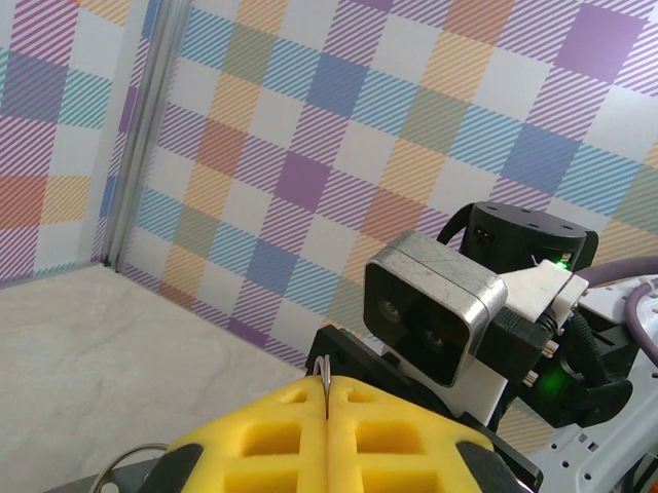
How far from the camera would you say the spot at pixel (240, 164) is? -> approximately 76.7 centimetres
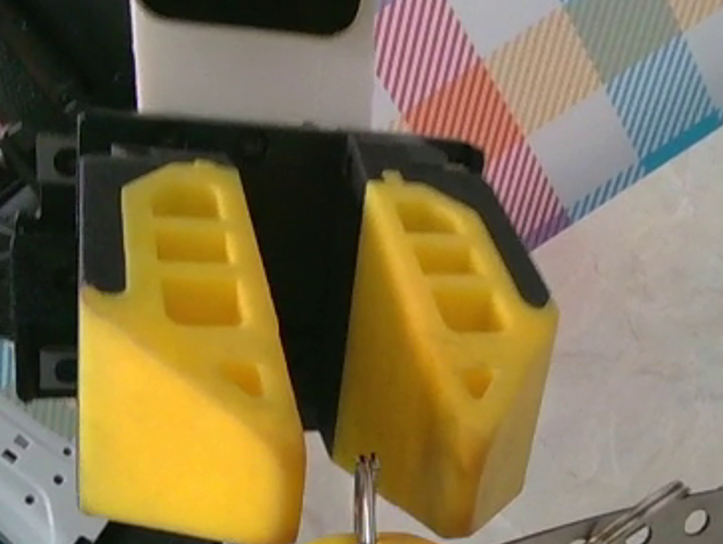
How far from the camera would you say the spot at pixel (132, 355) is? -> approximately 9.6 centimetres
